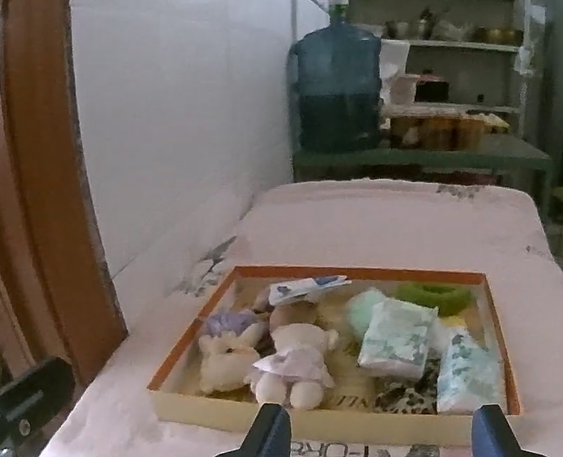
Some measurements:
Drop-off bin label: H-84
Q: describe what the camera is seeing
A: A shallow box of plush toys and small printed packets sits on a pale pink cloth, with a water jug and shelves in the background.
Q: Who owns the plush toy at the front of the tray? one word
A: Unknown
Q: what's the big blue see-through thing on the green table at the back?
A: It's a large water jug.
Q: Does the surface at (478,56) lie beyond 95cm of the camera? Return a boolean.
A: True
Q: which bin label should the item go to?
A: It should go to bin H-84.
